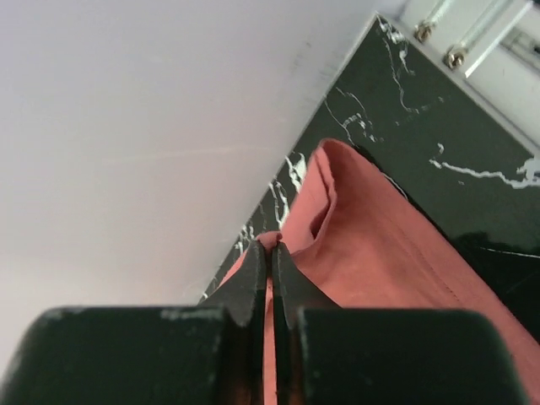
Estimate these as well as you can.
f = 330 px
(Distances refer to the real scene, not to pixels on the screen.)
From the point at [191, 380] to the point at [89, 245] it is 12.2 inches.
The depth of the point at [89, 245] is 11.7 inches.
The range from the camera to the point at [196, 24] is 7.1 inches.
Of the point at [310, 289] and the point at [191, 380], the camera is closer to the point at [191, 380].
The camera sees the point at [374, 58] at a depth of 8.1 inches.
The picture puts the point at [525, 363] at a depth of 5.0 inches.
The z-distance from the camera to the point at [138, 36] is 6.9 inches.
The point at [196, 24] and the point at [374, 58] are 4.3 inches apart.
